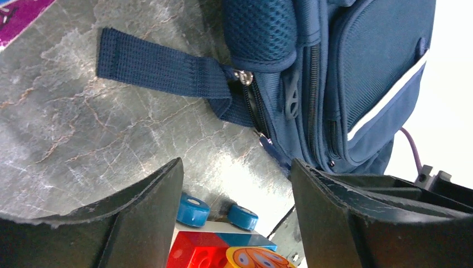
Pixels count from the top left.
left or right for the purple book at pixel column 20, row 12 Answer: Left, judging by the image.
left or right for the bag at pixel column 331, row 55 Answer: Right, judging by the image.
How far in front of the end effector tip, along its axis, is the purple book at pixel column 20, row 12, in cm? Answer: Close to 2.1 centimetres.
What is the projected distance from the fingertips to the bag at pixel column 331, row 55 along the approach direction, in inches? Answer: 3.0 inches ahead.
